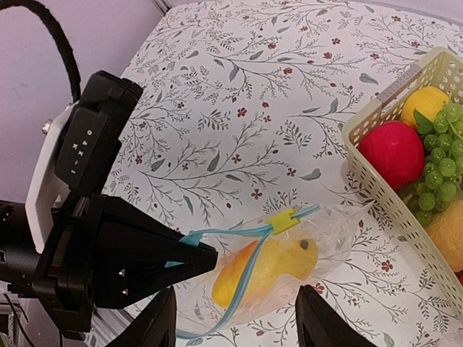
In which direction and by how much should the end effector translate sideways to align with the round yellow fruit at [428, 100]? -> Around 22.7 cm right.
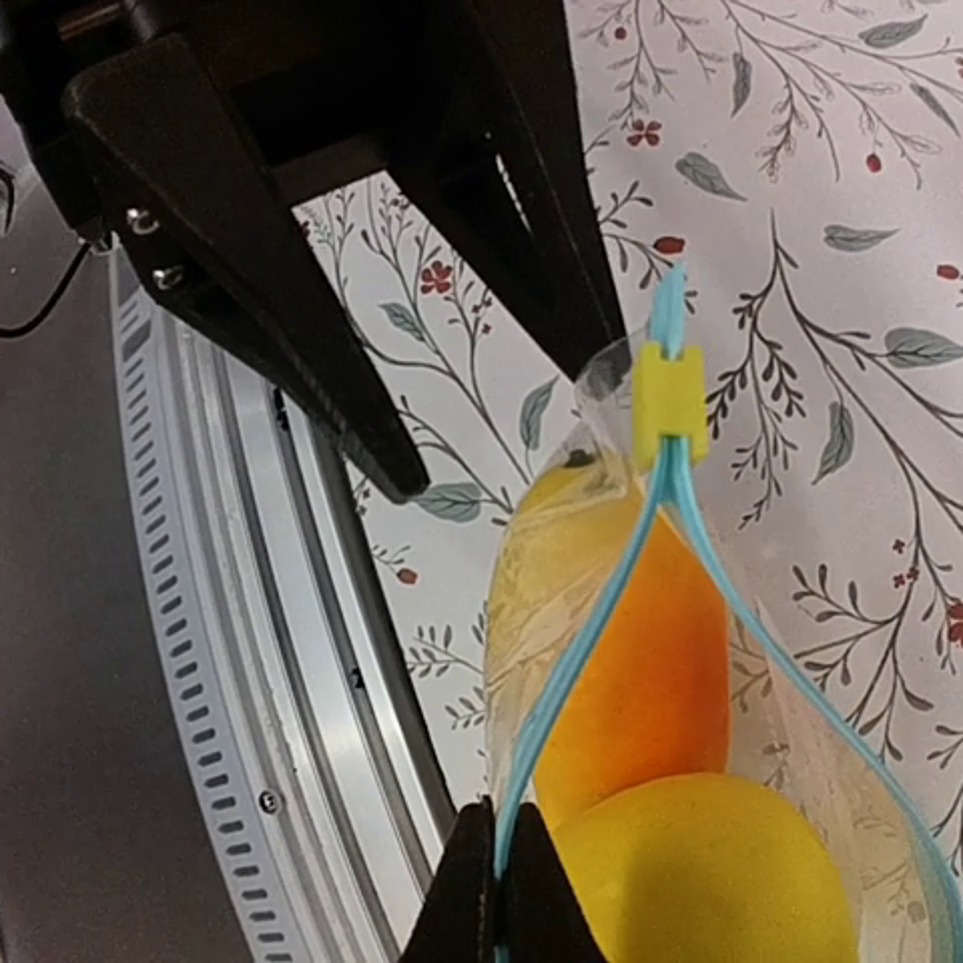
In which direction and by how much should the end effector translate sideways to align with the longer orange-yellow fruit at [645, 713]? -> Around 3.2 cm right.
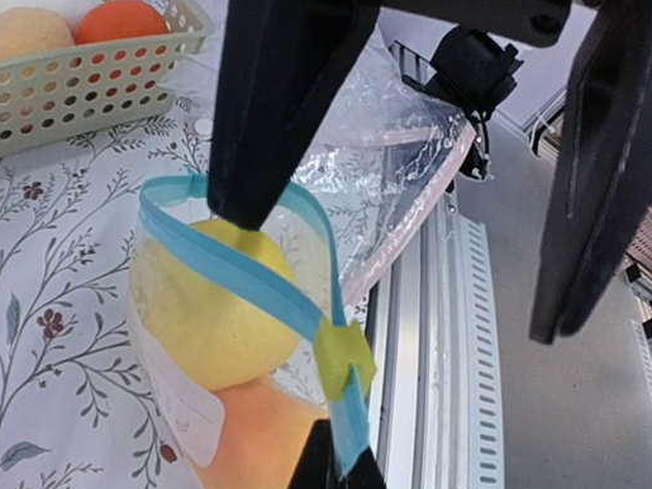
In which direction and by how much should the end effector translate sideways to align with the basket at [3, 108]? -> Around 19.0 cm left.
